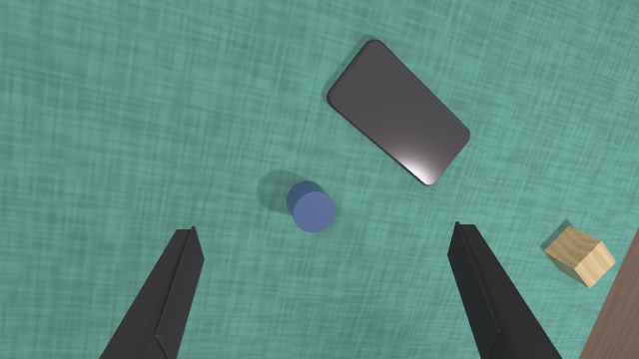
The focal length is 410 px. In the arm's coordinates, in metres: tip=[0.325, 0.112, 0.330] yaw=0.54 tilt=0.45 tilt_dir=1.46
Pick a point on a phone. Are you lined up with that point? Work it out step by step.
Phone: pixel (398, 113)
Going straight down, the gripper lands at: (241, 116)
Gap right in the picture ≈ 0.148 m
Gap up in the picture ≈ -0.006 m
Picture right, in the arm's axes = (cos(yaw), sin(yaw)) = (cos(0.54), sin(0.54)) = (0.858, 0.514)
Picture up, in the arm's axes = (-sin(yaw), cos(yaw)) = (-0.514, 0.858)
Move = gap right × picture right + gap up × picture up = 0.148 × (0.858, 0.514) + (-0.006) × (-0.514, 0.858) = (0.130, 0.071) m
New position = tip + move = (0.325, 0.112) + (0.130, 0.071) = (0.455, 0.183) m
Length of the move = √(0.130² + 0.071²) = 0.148 m
Lined up (within 0.02 m)? 0.148 ≥ 0.02, so no
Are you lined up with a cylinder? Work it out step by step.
Cylinder: pixel (311, 206)
Going straight down, the gripper lands at: (241, 116)
Gap right in the picture ≈ 0.053 m
Gap up in the picture ≈ -0.081 m
Picture right, in the arm's axes = (cos(yaw), sin(yaw)) = (cos(0.54), sin(0.54)) = (0.858, 0.514)
Picture up, in the arm's axes = (-sin(yaw), cos(yaw)) = (-0.514, 0.858)
Move = gap right × picture right + gap up × picture up = 0.053 × (0.858, 0.514) + (-0.081) × (-0.514, 0.858) = (0.087, -0.042) m
New position = tip + move = (0.325, 0.112) + (0.087, -0.042) = (0.412, 0.070) m
Length of the move = √(0.087² + (-0.042)²) = 0.097 m
Lined up (within 0.02 m)? 0.097 ≥ 0.02, so no
